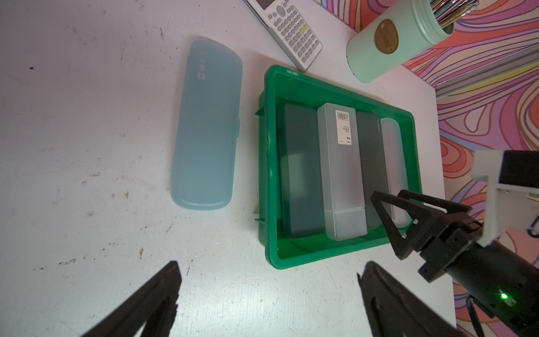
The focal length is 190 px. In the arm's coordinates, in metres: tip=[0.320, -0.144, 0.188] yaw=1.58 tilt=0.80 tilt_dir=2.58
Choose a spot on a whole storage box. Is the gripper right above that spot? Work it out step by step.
Whole storage box: at (268, 175)
Going straight down, the gripper lands at: (205, 230)
Gap right in the image: about 0.061 m
Gap up in the image: about 0.064 m
Image right, in the arm's axes = (cos(yaw), sin(yaw)) = (cos(1.58), sin(1.58)) = (-0.009, 1.000)
Image up, in the arm's axes = (-sin(yaw), cos(yaw)) = (-1.000, -0.009)
Move = gap right * image right + gap up * image up = 0.061 * (-0.009, 1.000) + 0.064 * (-1.000, -0.009) = (-0.065, 0.060) m
Goal = tip + move = (0.320, -0.144) + (-0.065, 0.060) = (0.255, -0.084) m
Distance to move = sqrt((-0.065)^2 + 0.060^2) = 0.088 m
Lined up (within 0.02 m)? 0.088 >= 0.02, so no
